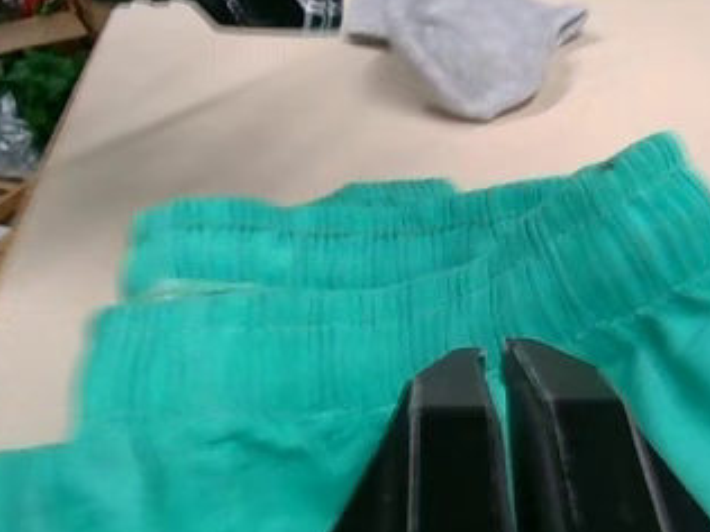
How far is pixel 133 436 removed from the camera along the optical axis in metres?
0.187

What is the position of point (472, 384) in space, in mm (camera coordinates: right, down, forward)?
(11, 11, 81)

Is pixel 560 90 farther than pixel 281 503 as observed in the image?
Yes

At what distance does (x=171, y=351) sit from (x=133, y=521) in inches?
1.77

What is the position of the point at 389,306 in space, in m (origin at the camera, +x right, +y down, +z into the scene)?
(0.009, 0.010, 0.209)

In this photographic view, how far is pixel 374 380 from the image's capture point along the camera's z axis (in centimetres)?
19.4

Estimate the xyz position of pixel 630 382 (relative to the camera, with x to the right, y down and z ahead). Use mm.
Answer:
(58, 25, 182)

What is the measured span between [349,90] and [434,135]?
0.050 meters

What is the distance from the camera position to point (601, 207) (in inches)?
8.17

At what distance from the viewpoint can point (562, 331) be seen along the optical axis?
20.0 cm

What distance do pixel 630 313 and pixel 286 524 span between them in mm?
91

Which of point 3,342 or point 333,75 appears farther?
point 333,75

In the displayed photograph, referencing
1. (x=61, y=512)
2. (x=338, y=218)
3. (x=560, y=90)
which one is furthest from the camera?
(x=560, y=90)

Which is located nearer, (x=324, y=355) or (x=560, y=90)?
(x=324, y=355)

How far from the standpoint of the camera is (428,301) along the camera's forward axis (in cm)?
20.9

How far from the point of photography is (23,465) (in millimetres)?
184

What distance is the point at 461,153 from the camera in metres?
0.311

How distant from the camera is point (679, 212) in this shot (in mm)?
203

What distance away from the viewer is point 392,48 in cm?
38.1

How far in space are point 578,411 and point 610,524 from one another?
0.013m

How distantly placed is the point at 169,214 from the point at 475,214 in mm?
82

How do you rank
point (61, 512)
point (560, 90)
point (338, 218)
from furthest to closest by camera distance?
1. point (560, 90)
2. point (338, 218)
3. point (61, 512)

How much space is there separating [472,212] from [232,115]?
143 mm
